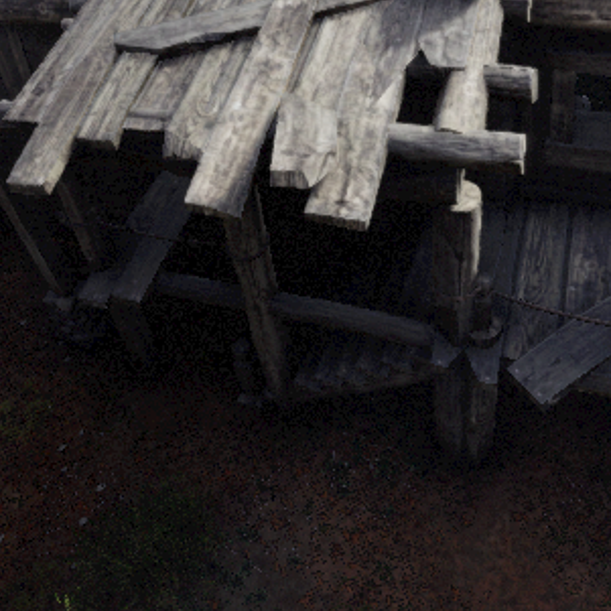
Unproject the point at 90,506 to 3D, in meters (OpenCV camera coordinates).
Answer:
(-2.94, 2.61, 9.40)

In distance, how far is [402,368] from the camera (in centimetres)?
759

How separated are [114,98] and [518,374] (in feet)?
15.9

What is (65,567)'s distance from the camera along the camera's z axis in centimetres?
898

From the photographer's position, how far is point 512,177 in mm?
7847

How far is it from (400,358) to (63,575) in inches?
203

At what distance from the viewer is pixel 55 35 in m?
8.56

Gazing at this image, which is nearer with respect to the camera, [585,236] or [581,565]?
[585,236]

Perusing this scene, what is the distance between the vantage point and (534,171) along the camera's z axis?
7.85m

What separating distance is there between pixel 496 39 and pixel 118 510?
6.90 meters

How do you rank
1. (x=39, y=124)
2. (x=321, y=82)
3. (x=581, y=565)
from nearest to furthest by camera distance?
(x=321, y=82) → (x=39, y=124) → (x=581, y=565)

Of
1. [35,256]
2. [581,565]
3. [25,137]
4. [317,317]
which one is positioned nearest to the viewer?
[317,317]

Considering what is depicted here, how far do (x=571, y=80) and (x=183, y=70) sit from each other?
13.5ft

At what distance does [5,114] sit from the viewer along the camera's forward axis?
21.3ft

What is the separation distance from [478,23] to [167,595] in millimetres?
7095

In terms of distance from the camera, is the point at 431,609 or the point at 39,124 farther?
the point at 431,609

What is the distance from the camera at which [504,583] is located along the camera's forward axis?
26.8 ft

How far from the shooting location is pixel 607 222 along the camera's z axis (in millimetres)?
7733

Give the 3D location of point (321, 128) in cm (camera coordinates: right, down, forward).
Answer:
(13, -145, 511)

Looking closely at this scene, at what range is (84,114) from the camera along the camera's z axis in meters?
6.12

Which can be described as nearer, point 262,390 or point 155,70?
point 155,70

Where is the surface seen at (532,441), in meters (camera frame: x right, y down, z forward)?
(2.92, 1.64, 9.05)

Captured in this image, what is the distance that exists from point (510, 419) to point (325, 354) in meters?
2.72
